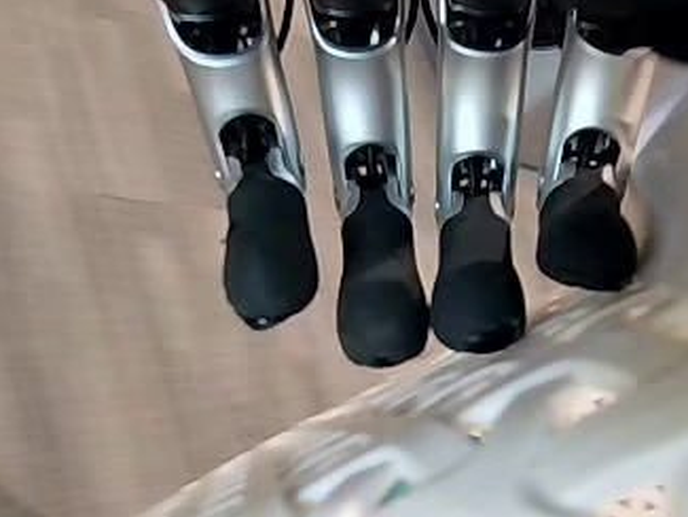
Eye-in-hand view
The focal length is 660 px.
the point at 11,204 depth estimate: 0.85 metres
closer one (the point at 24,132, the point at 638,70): the point at 638,70
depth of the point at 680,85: 0.11 metres
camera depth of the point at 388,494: 0.11 metres
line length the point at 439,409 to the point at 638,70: 0.07 metres
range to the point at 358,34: 0.12 metres
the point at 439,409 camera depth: 0.12 metres
